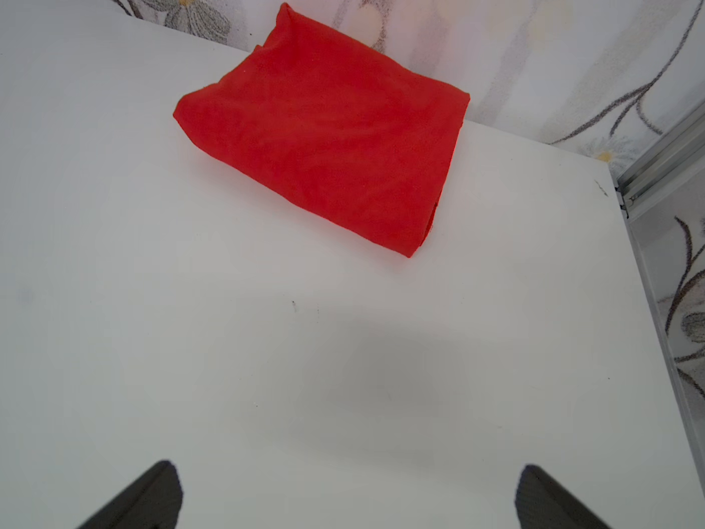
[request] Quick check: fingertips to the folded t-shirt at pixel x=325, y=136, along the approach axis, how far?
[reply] approx. 0.287 m
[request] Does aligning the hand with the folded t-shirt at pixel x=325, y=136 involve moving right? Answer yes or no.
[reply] no
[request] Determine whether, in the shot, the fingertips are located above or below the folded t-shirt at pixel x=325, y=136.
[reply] below
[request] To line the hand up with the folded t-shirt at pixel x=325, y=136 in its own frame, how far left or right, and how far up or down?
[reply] 0.016 m to the left, 0.072 m up
